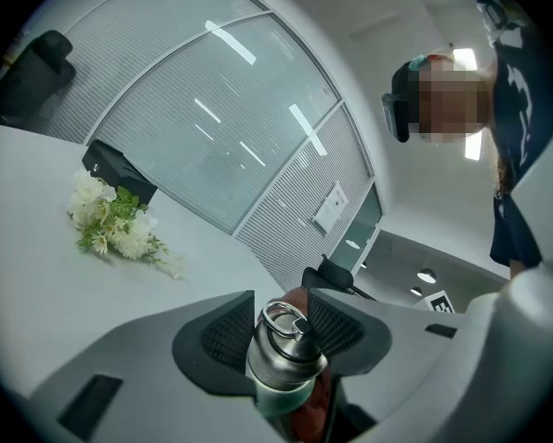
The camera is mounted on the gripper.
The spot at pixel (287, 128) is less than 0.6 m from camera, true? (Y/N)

N.

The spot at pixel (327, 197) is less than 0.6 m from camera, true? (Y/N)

N.

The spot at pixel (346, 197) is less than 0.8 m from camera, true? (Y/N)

N.

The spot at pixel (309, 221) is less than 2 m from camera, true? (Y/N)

Y.

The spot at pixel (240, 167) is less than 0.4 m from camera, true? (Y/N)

N.

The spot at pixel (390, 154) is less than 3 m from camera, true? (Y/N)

Y.

